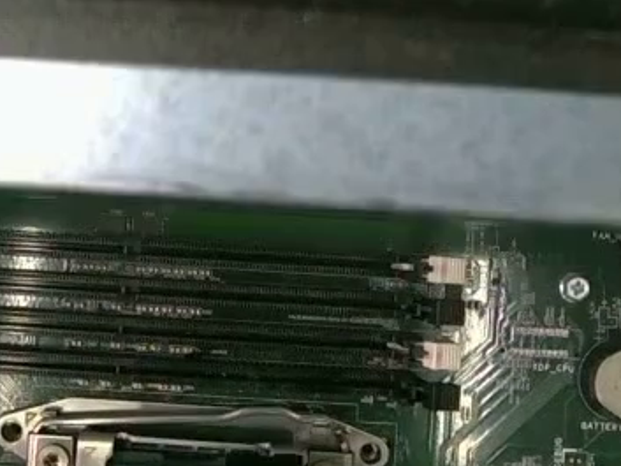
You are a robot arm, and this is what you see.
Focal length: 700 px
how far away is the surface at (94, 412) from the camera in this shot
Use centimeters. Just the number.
17.6

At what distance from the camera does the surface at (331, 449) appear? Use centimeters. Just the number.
18.3

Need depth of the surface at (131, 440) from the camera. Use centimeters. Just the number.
17.5

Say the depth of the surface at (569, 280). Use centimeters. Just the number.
19.4

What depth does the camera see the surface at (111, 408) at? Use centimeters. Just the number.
17.7

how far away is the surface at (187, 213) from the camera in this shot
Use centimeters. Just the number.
18.0

